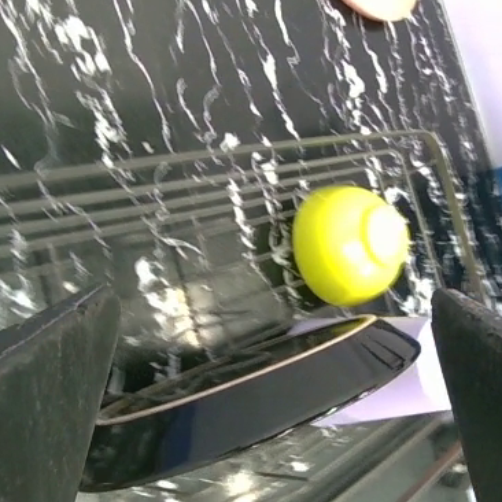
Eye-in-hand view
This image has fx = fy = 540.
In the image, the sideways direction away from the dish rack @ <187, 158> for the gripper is right.
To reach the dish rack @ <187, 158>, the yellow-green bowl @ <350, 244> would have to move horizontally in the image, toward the left.
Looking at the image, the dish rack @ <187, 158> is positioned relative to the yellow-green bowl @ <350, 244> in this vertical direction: up.
